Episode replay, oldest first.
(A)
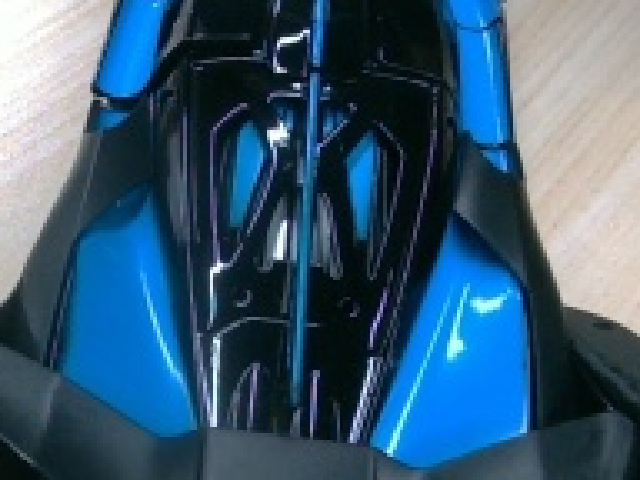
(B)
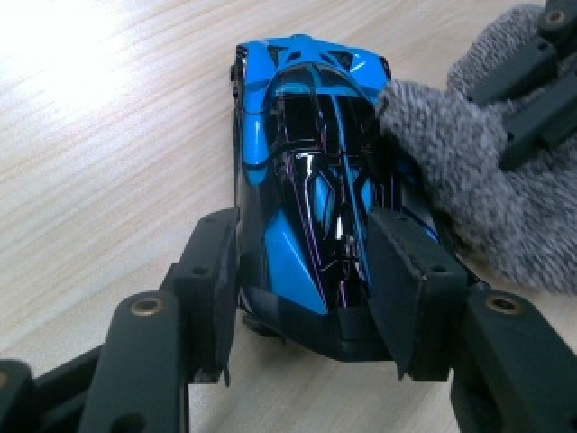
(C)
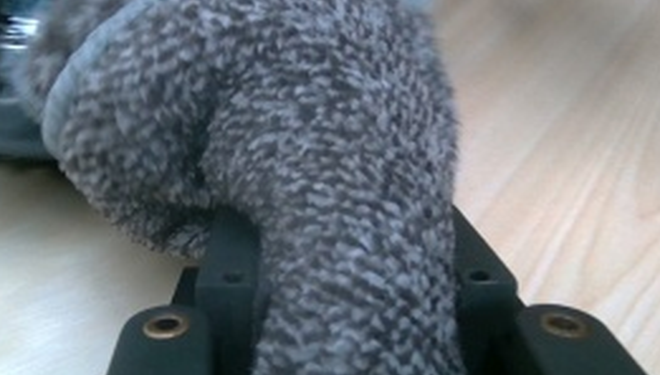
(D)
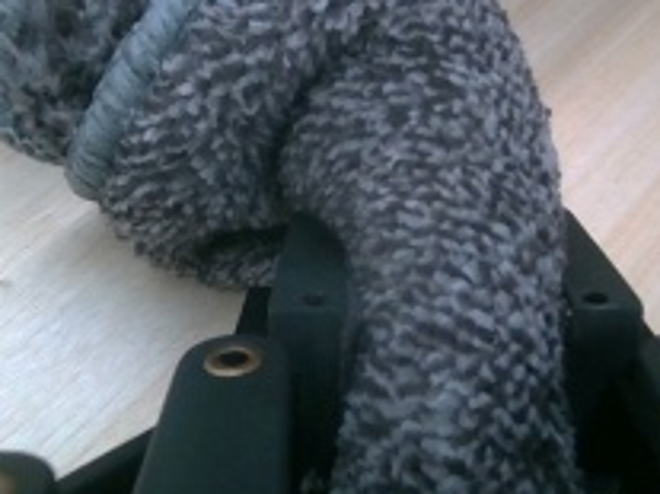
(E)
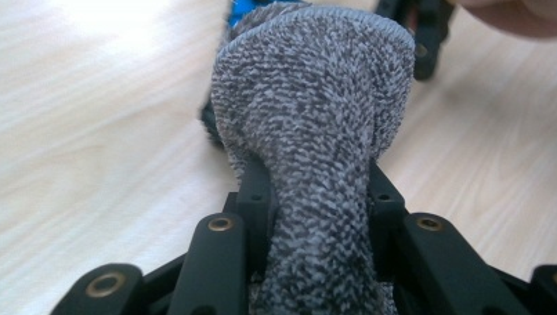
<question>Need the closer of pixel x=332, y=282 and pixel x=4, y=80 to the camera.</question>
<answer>pixel x=332, y=282</answer>
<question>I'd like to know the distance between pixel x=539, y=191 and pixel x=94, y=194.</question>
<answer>approx. 293 millimeters</answer>
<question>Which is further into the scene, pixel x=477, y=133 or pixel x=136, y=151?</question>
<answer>pixel x=477, y=133</answer>
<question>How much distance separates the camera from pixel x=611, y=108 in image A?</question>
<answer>approx. 155 millimeters</answer>
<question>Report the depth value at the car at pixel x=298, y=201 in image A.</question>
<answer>approx. 80 millimeters</answer>
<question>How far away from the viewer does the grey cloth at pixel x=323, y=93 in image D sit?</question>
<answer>approx. 74 millimeters</answer>
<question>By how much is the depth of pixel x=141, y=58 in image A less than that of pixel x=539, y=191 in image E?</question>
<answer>118 millimeters</answer>
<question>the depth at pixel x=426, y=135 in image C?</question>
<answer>approx. 80 millimeters</answer>
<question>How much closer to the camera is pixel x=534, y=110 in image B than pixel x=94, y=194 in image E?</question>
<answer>28 millimeters</answer>
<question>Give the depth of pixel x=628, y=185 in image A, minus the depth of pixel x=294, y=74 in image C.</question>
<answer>69 millimeters</answer>
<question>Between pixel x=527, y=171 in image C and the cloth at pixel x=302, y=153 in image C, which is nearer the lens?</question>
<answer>the cloth at pixel x=302, y=153 in image C</answer>
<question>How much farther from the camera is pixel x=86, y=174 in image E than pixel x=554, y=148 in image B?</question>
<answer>24 millimeters</answer>
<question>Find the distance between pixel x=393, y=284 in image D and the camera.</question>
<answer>approx. 66 millimeters</answer>
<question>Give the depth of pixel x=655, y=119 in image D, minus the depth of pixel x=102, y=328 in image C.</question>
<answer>25 millimeters</answer>
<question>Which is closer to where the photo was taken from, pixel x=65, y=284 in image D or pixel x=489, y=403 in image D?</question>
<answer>pixel x=489, y=403 in image D</answer>
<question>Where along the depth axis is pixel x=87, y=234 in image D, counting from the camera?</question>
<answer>approx. 117 millimeters</answer>
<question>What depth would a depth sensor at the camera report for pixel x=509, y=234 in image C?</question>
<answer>approx. 163 millimeters</answer>
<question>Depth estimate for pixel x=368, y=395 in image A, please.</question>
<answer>approx. 72 millimeters</answer>
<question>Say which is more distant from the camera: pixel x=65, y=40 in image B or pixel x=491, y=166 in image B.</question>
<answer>pixel x=65, y=40 in image B</answer>
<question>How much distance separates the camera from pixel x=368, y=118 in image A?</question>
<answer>approx. 87 millimeters</answer>
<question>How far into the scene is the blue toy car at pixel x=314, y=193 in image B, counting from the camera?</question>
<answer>approx. 102 millimeters</answer>
